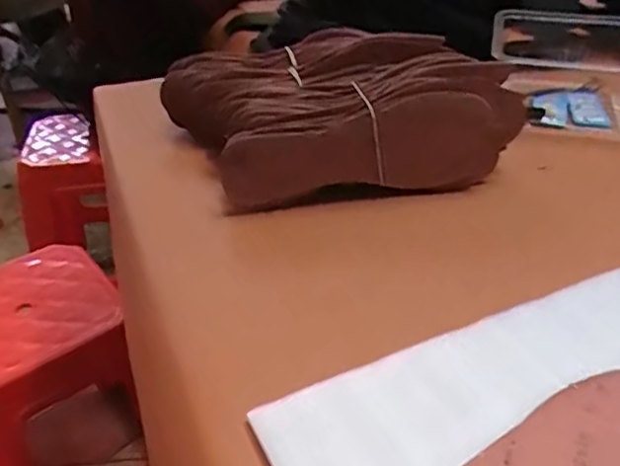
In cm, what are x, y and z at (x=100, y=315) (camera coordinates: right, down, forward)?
(-34.8, 13.7, 103.2)

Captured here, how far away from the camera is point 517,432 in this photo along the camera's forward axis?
364mm

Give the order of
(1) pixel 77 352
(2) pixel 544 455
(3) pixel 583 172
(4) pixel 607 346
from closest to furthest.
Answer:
1. (2) pixel 544 455
2. (4) pixel 607 346
3. (3) pixel 583 172
4. (1) pixel 77 352

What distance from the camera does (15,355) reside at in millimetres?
1000

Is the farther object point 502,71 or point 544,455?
point 502,71

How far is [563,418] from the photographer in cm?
37.0

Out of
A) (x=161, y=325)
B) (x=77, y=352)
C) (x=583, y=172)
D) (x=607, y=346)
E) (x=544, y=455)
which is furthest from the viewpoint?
(x=77, y=352)

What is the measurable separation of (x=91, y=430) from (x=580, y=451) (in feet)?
3.74

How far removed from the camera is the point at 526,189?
645mm

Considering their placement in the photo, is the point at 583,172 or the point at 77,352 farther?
the point at 77,352

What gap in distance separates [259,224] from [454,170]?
0.20 meters

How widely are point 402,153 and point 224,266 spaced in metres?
0.20

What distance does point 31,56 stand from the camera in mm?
1581

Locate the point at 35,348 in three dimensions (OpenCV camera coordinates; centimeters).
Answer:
(-44.0, 18.4, 99.6)

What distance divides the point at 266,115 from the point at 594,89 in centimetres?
45.6

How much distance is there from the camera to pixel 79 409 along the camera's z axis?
1.23 meters

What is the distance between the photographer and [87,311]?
105.0 cm

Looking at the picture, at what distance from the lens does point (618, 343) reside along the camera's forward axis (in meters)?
0.42

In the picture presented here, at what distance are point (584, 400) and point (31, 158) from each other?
1.58 m

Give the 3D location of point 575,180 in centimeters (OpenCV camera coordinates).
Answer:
(28.0, -5.6, 65.8)

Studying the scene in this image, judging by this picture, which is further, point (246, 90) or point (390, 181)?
point (246, 90)

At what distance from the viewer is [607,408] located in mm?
376

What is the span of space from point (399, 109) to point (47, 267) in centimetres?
87.0
